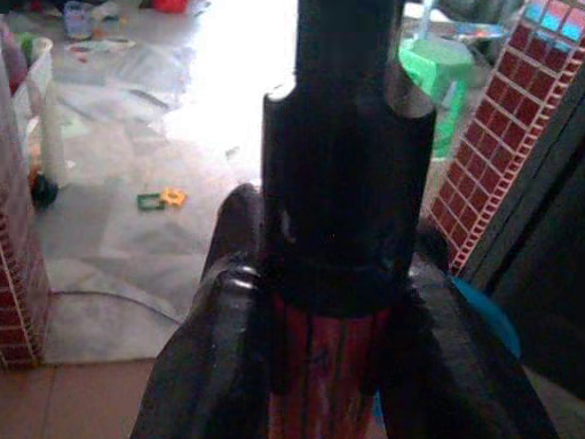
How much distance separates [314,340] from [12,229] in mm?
787

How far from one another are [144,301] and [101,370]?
0.189m

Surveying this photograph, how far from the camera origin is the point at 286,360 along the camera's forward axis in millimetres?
79

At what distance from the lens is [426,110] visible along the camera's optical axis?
6.3 cm

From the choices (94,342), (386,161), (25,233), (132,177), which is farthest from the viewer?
(132,177)

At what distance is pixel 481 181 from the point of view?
3.161 feet

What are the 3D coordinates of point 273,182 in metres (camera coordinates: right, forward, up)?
(-0.003, 0.066, 0.005)

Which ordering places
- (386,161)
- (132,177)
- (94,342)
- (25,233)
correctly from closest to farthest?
(386,161), (25,233), (94,342), (132,177)

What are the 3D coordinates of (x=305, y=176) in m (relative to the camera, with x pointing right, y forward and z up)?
(0.002, 0.062, 0.006)

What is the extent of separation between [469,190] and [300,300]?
100.0cm

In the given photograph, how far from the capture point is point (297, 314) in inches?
2.84

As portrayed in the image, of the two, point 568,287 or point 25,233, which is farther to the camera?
point 568,287

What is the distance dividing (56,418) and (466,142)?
969 millimetres

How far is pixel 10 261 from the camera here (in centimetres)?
72.8

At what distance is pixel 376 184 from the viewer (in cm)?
6.1

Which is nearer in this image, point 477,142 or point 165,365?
point 165,365

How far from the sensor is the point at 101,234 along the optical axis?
3.865ft

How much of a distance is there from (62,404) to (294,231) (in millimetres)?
938

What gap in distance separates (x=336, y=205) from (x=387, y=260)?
0.039 ft

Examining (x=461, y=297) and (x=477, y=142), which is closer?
(x=461, y=297)

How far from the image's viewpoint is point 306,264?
67mm

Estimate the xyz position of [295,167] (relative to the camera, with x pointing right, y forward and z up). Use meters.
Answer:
(0.000, 0.062, 0.007)

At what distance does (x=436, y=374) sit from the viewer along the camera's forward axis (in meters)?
0.063
